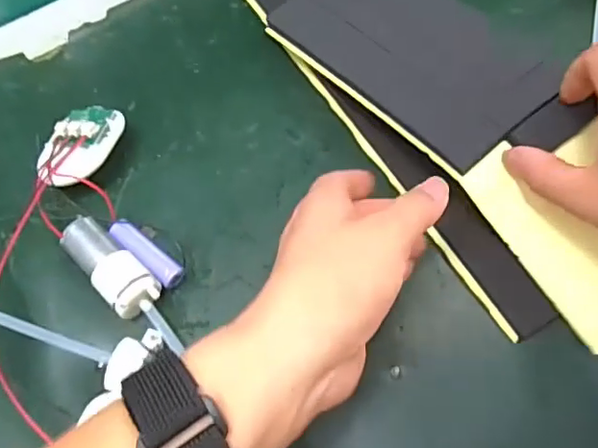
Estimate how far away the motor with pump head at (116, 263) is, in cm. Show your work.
Opposite edges: (66, 227), (141, 310)
True size ≈ 6.3 cm
Size in pixels = √((141 - 66)² + (310 - 227)²) = 112 px
Focal length ≈ 560 px
Distance from the camera = focal length × true size / size in pixels = 560 × 6.3 / 112 = 31.5 cm
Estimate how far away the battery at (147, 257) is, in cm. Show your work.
Opposite edges: (114, 222), (178, 282)
True size ≈ 5.1 cm
Size in pixels = √((178 - 114)² + (282 - 222)²) = 88 px
Distance from the camera = focal length × true size / size in pixels = 560 × 5.1 / 88 = 32.5 cm
